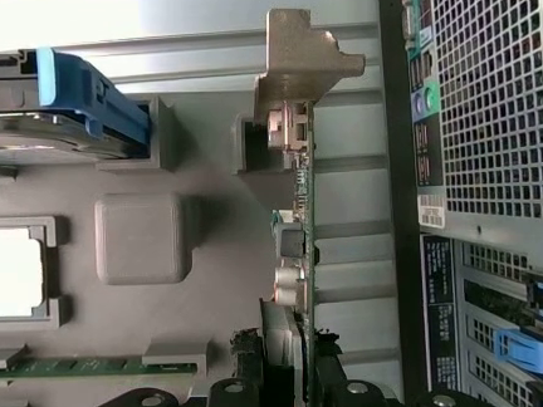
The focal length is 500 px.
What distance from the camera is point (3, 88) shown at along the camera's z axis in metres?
0.142

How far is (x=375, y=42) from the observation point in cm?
30.2

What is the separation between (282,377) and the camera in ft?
0.417

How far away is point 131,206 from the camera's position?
154 mm

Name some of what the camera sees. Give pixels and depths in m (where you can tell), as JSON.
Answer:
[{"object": "upright gpu", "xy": [292, 253]}, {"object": "case", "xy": [510, 89], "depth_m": 0.184}, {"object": "tray", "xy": [140, 240], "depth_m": 0.154}]

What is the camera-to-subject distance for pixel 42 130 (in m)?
0.155

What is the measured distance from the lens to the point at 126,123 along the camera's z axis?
210 millimetres

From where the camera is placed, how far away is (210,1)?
0.298 metres

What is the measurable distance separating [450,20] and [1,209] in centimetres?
26.4

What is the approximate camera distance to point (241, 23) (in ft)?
0.979

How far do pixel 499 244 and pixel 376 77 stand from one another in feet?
0.466

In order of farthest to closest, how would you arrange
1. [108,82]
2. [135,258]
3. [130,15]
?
[130,15], [108,82], [135,258]

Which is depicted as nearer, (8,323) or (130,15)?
(8,323)

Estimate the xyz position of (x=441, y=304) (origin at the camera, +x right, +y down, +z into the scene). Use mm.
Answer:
(99, 59, 289)

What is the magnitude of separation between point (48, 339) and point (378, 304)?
7.91 inches

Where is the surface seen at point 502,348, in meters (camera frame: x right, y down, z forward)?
(0.085, 0.053, 0.182)

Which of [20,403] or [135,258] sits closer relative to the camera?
[135,258]

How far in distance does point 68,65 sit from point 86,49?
0.176 m
